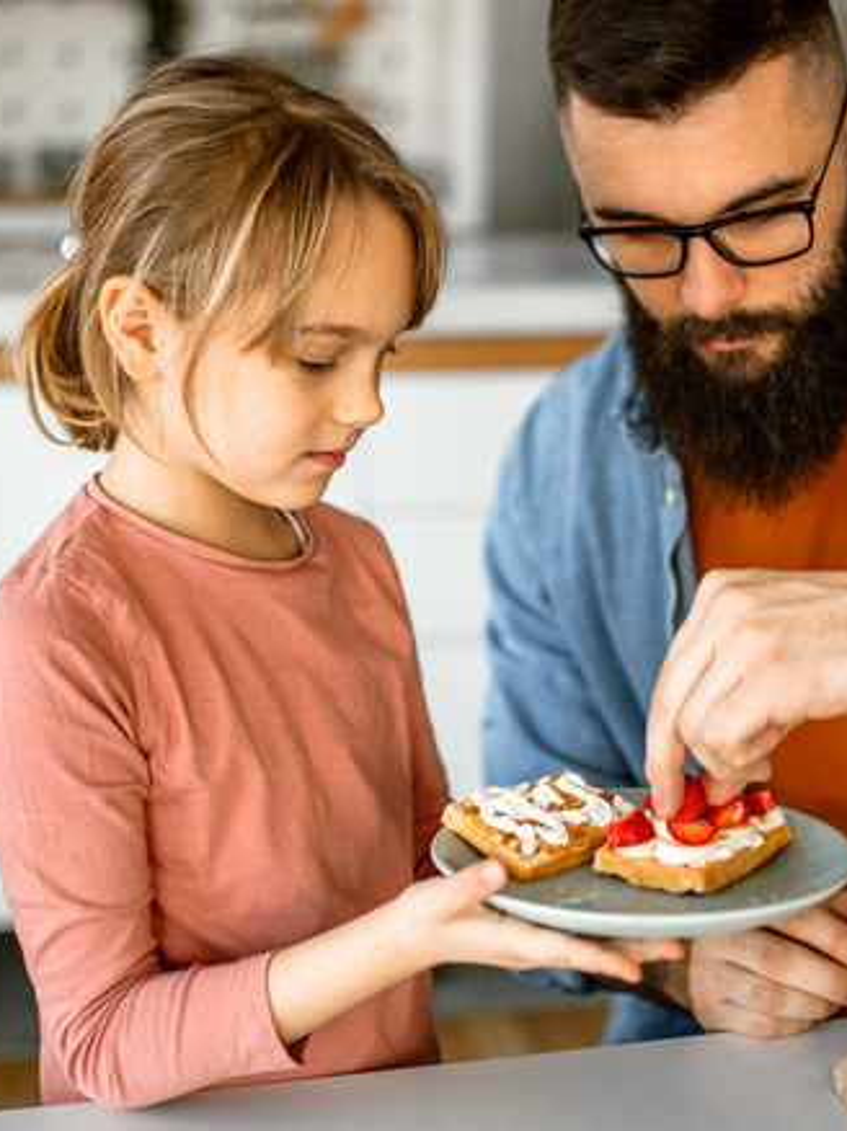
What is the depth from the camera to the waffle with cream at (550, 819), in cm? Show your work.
Opposite edges: (464, 842), (636, 806)
Real size across the line of sight ≈ 11.6 cm
Apparent size = √((636 - 464)² + (842 - 806)²) = 176 px
Focal length ≈ 1750 px
Depth = focal length × real size / apparent size = 1750 × 11.6 / 176 = 115.3 cm
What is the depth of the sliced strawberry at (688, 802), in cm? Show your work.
Opposite edges: (647, 813), (703, 786)
Real size across the line of sight ≈ 4.2 cm
Apparent size = √((703 - 647)² + (813 - 786)²) = 62 px
Depth = focal length × real size / apparent size = 1750 × 4.2 / 62 = 118.5 cm
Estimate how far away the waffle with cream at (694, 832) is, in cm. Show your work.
Opposite edges: (608, 825), (782, 851)
Real size across the line of sight ≈ 11.3 cm
Apparent size = √((782 - 608)² + (851 - 825)²) = 176 px
Depth = focal length × real size / apparent size = 1750 × 11.3 / 176 = 112.4 cm
